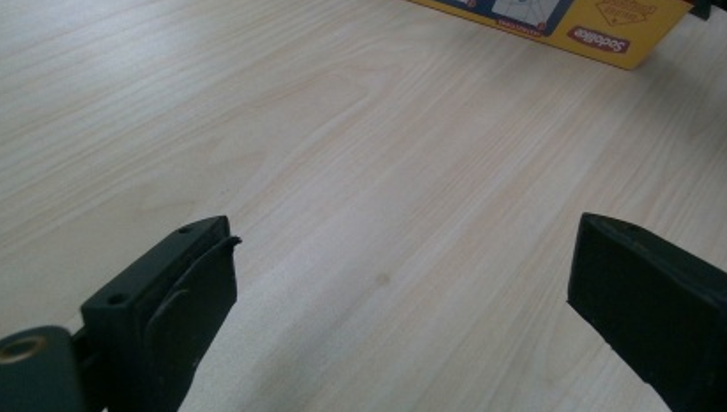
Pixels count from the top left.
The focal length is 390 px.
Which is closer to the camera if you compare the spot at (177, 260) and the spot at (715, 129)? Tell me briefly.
Should be the spot at (177, 260).
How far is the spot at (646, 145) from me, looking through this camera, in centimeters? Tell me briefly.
Approximately 23.8 centimeters.
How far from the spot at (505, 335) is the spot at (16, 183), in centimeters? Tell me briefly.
22.6 centimeters
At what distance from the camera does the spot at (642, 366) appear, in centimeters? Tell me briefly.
The spot at (642, 366) sits about 7.5 centimeters away.
